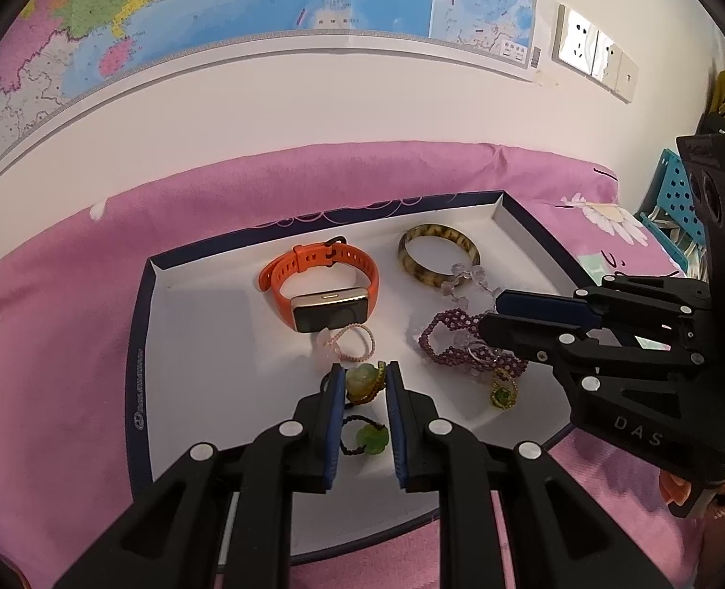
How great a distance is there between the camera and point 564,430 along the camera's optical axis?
0.351 feet

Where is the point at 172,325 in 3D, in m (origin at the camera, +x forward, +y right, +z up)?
(0.162, -0.123, -0.020)

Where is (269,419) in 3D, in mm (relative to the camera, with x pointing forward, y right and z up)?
(133, -47, -62)

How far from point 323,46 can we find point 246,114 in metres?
0.089

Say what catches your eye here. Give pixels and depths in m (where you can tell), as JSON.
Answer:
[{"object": "pink ring", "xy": [349, 345]}, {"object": "pink cloth", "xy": [49, 323]}, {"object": "purple bead bracelet", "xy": [445, 333]}, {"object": "silver ring", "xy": [479, 349]}, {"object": "green bead", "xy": [372, 438], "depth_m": 0.123}, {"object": "orange watch", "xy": [323, 287]}]

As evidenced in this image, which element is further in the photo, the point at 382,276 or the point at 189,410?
the point at 382,276

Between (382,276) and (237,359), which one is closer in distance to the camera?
(237,359)

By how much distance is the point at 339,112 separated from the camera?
0.766ft

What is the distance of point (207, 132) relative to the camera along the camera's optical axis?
20.5 centimetres

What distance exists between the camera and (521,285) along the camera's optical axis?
0.670 feet

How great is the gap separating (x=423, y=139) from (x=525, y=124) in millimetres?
152

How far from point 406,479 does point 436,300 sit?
0.447 feet

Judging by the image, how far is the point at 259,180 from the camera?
0.775 feet

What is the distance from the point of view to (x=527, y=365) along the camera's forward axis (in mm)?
150

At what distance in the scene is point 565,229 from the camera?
26.1cm

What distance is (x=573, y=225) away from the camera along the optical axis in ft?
0.892

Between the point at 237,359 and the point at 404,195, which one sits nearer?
the point at 237,359

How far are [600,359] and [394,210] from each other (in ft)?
0.567
